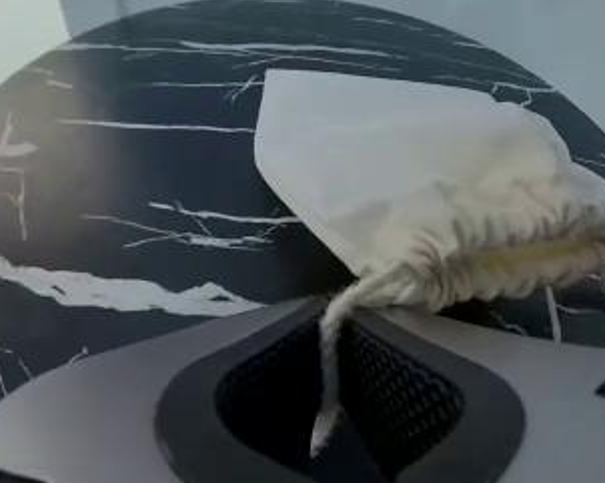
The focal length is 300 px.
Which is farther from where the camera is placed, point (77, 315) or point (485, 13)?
point (485, 13)

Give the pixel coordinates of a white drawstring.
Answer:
(331, 355)

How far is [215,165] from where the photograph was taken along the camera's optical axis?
216 mm

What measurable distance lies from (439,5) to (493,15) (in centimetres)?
20.2

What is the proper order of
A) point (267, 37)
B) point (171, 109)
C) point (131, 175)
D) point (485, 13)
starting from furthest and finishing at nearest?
point (485, 13)
point (267, 37)
point (171, 109)
point (131, 175)

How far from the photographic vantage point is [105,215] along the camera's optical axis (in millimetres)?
187

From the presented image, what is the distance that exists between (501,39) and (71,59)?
0.967 meters

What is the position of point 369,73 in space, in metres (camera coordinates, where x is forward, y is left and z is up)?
(0.304, -0.078, 0.192)

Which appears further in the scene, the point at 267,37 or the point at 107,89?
the point at 267,37

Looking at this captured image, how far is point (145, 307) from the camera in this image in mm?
161

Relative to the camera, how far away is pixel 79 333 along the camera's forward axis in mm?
149

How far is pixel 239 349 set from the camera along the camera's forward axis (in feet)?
0.273

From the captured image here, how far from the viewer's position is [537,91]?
0.324m

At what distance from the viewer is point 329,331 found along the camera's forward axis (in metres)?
0.110

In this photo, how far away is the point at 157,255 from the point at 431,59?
404 mm

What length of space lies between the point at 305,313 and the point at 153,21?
19.09 inches

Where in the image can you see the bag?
(429, 177)

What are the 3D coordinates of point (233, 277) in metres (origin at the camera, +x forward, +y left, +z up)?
(0.175, 0.039, -0.021)

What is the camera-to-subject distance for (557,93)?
329 mm
